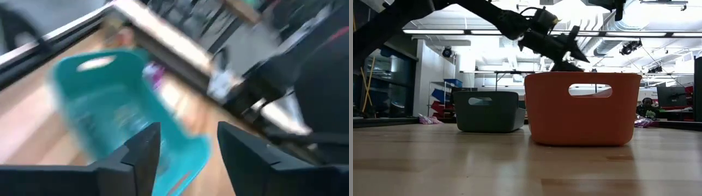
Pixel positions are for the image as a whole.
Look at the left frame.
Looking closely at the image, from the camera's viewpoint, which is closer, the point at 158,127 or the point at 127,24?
the point at 158,127

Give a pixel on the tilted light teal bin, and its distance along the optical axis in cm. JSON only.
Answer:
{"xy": [109, 115], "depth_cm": 27.9}

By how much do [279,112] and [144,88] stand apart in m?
0.469

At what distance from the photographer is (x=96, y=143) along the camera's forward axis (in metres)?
0.245

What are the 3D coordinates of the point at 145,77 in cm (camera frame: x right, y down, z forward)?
(-5.2, -3.7, 30.2)

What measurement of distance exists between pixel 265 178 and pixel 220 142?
0.135 ft

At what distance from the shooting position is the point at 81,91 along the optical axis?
26.5cm

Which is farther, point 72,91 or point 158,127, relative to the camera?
point 72,91

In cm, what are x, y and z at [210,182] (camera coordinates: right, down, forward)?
(6.1, 14.5, 30.9)

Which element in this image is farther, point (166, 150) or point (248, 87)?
point (248, 87)

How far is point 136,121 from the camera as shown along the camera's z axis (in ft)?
0.968

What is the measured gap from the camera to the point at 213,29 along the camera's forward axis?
2500mm

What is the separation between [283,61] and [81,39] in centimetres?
39.2

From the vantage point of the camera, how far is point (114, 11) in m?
0.409

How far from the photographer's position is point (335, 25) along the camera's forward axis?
1.156 ft

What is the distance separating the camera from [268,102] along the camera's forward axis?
38.2 centimetres

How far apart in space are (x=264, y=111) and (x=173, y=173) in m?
0.368

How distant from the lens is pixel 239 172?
79mm
